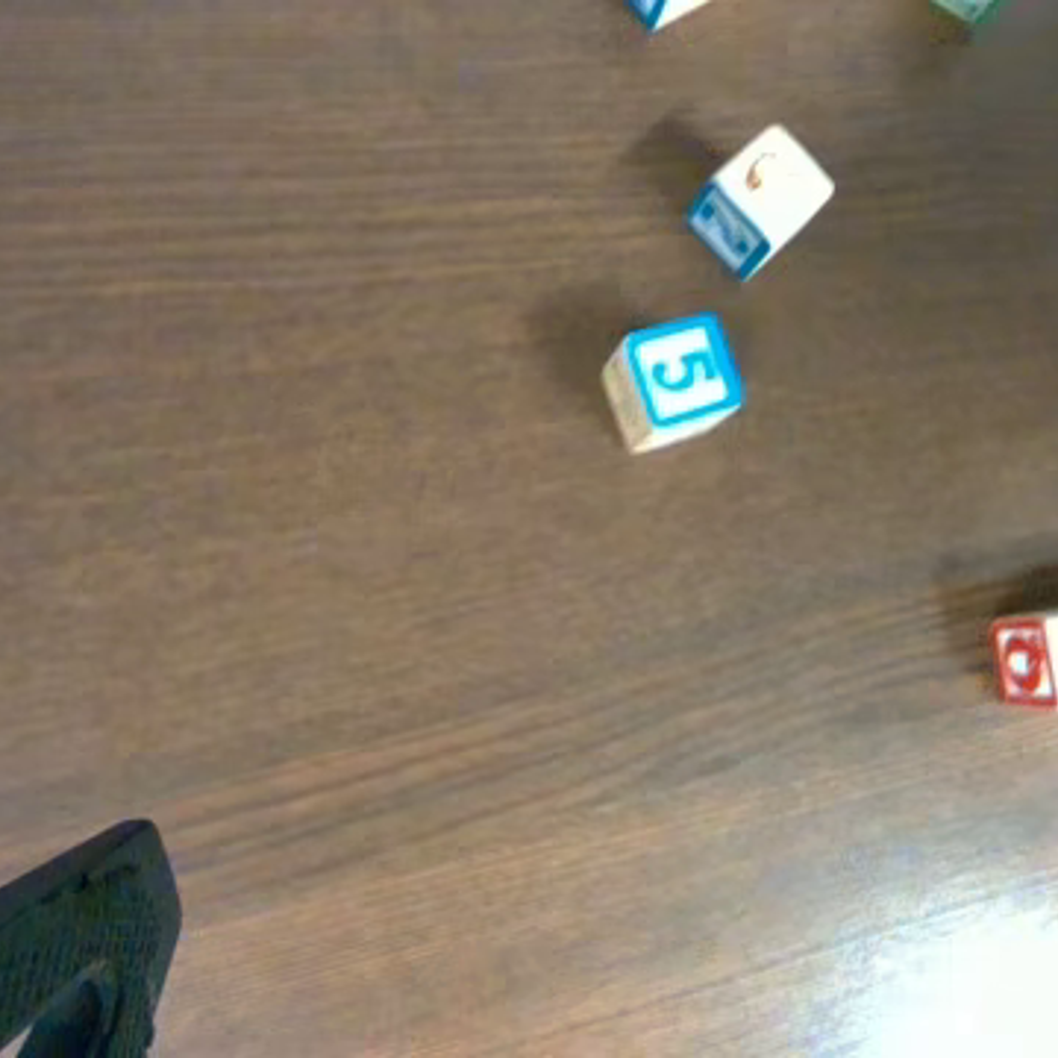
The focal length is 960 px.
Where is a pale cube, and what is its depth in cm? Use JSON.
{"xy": [762, 201], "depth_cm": 29.9}
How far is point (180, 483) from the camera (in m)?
0.272
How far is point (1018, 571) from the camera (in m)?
0.339
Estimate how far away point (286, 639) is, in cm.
27.4
